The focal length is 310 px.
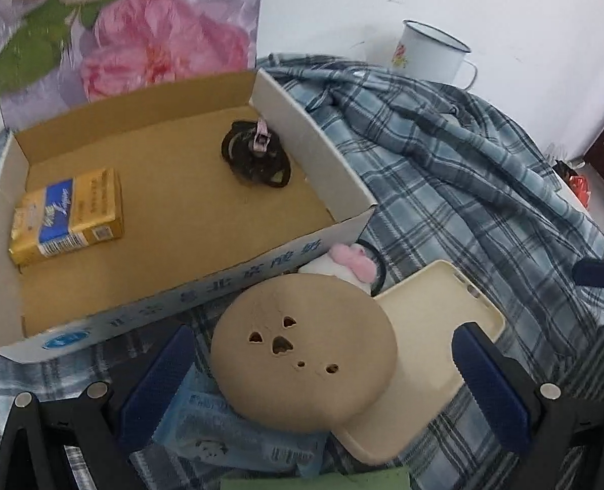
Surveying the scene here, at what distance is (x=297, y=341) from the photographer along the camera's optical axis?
0.128 m

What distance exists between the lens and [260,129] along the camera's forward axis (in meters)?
0.223

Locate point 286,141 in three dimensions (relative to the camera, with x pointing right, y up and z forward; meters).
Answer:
(-0.014, 0.085, 0.247)

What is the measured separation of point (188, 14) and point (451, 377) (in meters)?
0.355

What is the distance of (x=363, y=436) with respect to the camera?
0.110m

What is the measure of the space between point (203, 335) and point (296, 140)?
15.9cm

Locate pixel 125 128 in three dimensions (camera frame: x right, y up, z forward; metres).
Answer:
(-0.156, 0.100, 0.226)

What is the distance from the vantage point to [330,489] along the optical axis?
0.376 feet

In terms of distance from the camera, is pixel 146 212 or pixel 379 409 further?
pixel 146 212

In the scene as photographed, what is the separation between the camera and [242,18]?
9.71 inches

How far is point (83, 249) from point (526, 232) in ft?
1.248

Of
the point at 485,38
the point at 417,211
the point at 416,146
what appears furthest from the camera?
the point at 485,38

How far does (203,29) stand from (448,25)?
0.461 m

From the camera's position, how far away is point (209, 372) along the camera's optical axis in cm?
15.1

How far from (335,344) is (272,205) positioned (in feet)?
0.392

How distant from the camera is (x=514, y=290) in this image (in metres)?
0.213

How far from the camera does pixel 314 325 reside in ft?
0.438

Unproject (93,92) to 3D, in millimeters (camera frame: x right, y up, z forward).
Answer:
(-213, 149, 232)

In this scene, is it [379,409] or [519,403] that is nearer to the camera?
[519,403]

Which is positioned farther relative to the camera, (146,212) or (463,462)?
(146,212)

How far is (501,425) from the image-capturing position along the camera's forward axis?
0.063 metres

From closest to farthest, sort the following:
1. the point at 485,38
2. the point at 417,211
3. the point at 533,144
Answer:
the point at 417,211 → the point at 533,144 → the point at 485,38

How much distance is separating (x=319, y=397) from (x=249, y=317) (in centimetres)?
4.7
